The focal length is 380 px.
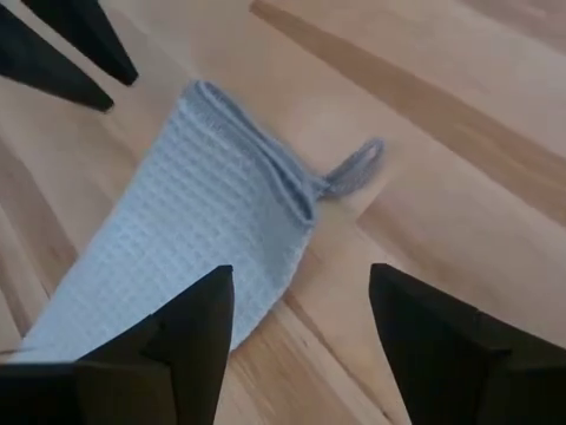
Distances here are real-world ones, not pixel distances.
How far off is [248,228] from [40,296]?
0.590ft

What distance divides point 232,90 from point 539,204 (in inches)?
5.42

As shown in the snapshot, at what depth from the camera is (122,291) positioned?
0.21 meters

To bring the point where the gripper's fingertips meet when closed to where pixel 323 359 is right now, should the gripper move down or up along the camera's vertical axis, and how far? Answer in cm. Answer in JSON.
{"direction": "down", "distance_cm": 3.8}

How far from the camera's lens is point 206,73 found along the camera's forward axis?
199mm

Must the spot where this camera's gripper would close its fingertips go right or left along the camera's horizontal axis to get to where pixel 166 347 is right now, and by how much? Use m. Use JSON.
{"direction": "left", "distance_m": 0.027}

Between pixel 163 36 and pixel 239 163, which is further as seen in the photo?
pixel 163 36

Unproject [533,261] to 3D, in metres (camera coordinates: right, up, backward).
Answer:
(0.079, -0.015, -0.122)

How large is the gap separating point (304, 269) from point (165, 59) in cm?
14.3

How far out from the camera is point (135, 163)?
8.56 inches

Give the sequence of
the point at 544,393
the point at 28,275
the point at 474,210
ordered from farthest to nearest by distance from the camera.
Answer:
the point at 28,275
the point at 474,210
the point at 544,393

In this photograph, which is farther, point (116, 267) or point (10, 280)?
point (10, 280)

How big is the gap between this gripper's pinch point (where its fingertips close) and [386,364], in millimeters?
55

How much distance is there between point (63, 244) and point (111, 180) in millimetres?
63

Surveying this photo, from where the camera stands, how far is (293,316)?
0.529 feet

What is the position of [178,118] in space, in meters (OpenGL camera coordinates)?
(-0.054, 0.048, -0.198)

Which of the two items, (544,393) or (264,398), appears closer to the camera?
(544,393)

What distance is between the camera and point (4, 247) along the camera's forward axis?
0.29m

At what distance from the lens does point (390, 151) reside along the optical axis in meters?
0.15

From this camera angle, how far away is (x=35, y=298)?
0.26 meters

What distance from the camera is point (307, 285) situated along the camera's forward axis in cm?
16.0

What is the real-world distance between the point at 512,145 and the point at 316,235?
0.08 metres

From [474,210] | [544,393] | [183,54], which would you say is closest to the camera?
[544,393]

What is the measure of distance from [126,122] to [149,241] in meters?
0.07

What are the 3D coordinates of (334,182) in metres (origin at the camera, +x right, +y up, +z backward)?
(0.021, 0.012, -0.158)

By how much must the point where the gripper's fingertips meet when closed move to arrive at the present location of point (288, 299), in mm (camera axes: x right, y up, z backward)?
(-6, -17, -54)

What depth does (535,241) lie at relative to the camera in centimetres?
12.2
